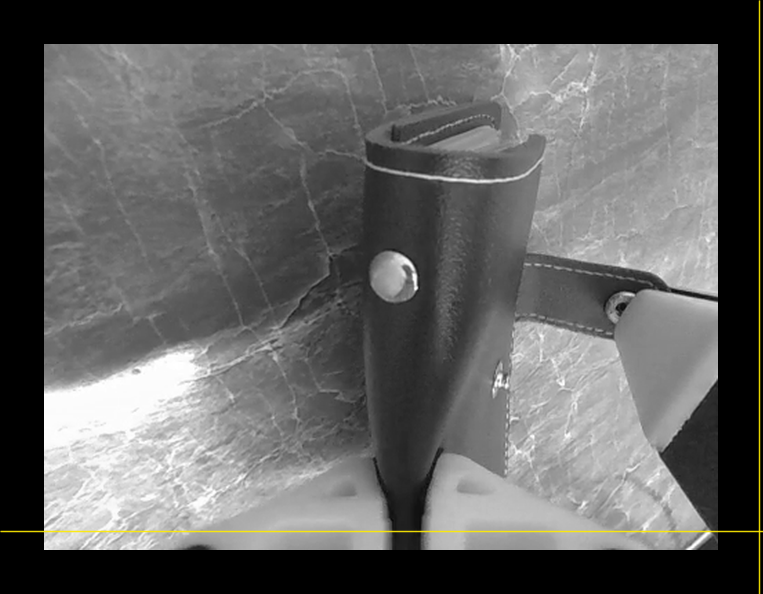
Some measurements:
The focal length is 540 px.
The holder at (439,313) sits 7.2 centimeters from the camera.
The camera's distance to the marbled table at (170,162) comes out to 9.2 centimeters.
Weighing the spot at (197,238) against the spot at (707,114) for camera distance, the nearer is the spot at (197,238).
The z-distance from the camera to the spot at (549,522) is 7.0 centimeters.
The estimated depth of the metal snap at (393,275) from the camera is 7.1 centimeters.
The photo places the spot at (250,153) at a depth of 9.9 centimeters.
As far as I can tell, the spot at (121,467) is 10.9 centimeters from the camera.
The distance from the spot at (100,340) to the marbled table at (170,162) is 3.4 centimeters.
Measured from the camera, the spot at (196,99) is 9.0 centimeters away.
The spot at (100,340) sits 9.7 centimeters from the camera.
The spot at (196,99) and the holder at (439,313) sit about 5.5 centimeters from each other.
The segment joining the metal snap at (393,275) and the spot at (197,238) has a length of 4.6 centimeters.
